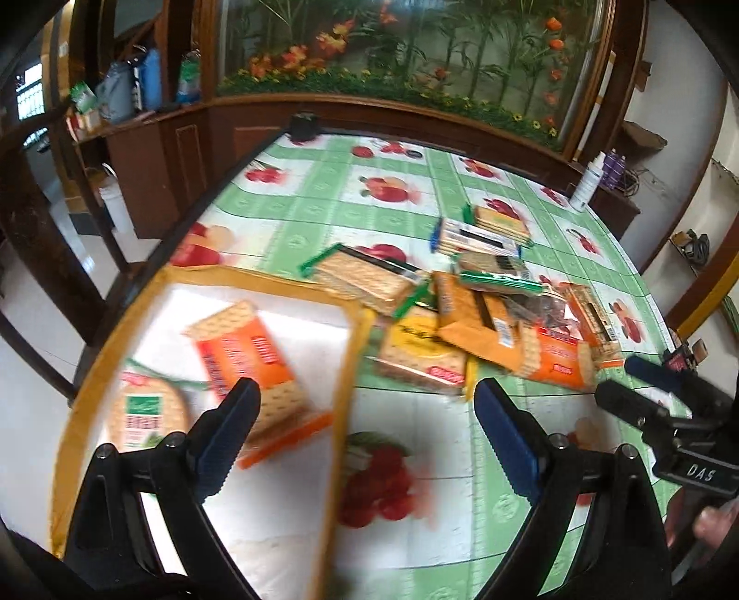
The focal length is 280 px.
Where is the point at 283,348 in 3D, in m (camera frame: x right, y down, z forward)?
(-0.064, 0.034, 0.212)

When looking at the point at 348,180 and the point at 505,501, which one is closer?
the point at 505,501

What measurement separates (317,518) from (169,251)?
0.284 m

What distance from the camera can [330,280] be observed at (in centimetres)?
24.4

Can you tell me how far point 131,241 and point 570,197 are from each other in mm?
2105

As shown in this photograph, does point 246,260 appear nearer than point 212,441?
No

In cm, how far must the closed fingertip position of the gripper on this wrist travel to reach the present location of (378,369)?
8.5

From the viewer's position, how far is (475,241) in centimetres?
31.0

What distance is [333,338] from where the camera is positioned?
224mm

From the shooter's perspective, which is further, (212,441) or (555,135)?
(555,135)

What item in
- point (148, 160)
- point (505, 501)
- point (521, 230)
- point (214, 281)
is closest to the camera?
point (505, 501)

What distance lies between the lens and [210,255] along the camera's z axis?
0.266 m

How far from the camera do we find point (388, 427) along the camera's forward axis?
18.6 centimetres

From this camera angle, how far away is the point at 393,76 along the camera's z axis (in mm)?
929

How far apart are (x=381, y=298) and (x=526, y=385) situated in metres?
0.154

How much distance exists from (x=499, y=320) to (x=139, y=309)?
303 millimetres

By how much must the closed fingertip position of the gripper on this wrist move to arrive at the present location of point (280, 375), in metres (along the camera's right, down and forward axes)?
(-0.056, 0.012, 0.046)

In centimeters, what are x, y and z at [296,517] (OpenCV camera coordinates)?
(-4.3, 13.1, 13.5)

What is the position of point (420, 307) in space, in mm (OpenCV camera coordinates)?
(46, 2, 239)

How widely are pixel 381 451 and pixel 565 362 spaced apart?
18.7 centimetres

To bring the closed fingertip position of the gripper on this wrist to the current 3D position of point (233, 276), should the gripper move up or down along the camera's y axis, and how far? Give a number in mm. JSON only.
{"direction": "up", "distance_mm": 56}

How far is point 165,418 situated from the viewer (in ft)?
0.464

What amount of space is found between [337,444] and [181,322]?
6.55 inches

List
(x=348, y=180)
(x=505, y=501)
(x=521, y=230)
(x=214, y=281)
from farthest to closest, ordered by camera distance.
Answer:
1. (x=348, y=180)
2. (x=521, y=230)
3. (x=214, y=281)
4. (x=505, y=501)

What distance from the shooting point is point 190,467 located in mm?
58

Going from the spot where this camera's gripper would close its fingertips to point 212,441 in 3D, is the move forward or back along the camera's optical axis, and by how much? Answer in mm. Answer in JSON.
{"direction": "back", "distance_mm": 62}

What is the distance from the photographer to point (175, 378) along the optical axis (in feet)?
0.574
